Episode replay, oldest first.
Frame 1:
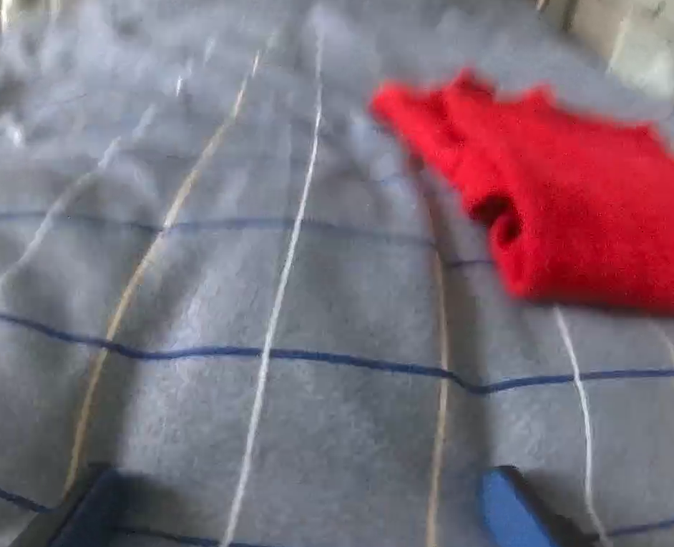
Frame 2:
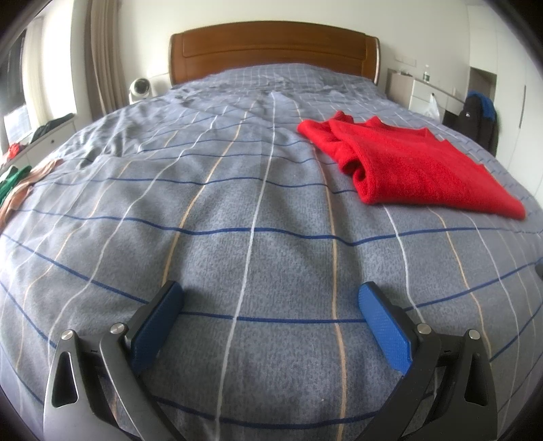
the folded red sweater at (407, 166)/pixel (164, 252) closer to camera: pixel (164, 252)
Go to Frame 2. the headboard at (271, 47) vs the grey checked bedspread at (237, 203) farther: the headboard
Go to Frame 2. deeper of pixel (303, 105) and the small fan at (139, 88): the small fan at (139, 88)
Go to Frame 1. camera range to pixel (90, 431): 83 millimetres
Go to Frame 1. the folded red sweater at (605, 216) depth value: 160 millimetres
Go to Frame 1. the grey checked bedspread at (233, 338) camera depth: 108 millimetres
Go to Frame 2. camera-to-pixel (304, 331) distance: 74 millimetres
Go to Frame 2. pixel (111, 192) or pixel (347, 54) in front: pixel (111, 192)
